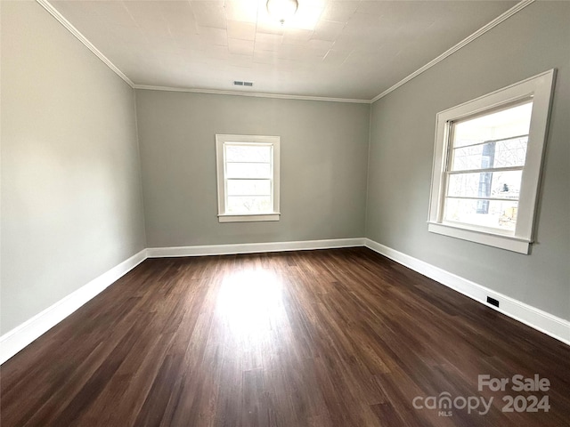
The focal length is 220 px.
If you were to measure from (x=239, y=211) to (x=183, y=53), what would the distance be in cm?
244

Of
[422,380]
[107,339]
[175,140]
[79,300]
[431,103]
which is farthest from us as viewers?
[175,140]

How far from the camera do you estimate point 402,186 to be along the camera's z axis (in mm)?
3572

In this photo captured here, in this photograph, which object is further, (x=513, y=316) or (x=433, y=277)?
(x=433, y=277)

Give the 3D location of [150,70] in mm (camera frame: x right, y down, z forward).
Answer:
(-1866, -1990, 3117)

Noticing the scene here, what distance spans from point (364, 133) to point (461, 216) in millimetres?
2364

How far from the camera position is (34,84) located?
6.02 ft

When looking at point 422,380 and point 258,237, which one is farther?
point 258,237

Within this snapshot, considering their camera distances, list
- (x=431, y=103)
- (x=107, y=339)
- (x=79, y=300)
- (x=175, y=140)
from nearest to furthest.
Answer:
(x=107, y=339) → (x=79, y=300) → (x=431, y=103) → (x=175, y=140)

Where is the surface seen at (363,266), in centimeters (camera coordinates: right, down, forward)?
(123, 83, 350)

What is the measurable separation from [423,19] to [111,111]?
3744mm

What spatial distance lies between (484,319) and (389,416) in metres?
1.58

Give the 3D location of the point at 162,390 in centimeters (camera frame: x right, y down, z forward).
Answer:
(-74, 108, 135)

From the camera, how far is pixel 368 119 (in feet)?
14.3

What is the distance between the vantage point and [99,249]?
8.84 feet

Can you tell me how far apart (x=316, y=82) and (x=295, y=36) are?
1161 mm

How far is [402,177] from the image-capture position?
357 cm

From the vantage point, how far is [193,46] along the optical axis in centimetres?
257

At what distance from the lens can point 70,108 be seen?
2.24m

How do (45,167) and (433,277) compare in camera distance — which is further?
(433,277)

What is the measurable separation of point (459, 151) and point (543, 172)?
3.15ft

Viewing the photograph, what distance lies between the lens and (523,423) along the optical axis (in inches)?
46.3

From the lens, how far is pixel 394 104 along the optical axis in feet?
12.0
